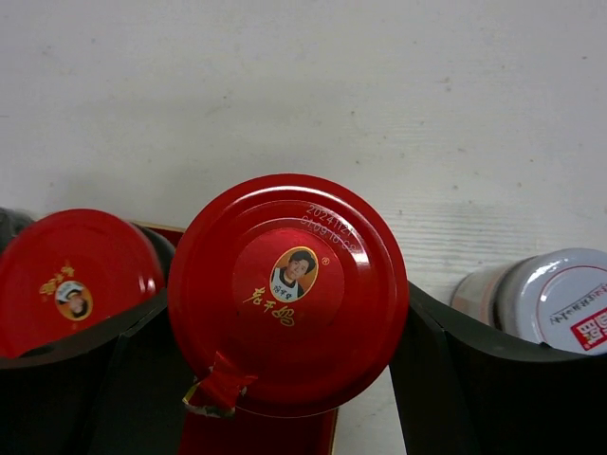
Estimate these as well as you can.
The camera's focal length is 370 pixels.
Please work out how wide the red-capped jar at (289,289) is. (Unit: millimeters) 64 mm.
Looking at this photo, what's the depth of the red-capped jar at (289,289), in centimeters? 9.8 cm.
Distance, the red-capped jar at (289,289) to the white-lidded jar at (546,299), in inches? 4.9 in.
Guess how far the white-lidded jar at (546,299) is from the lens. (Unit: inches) 6.2 in.
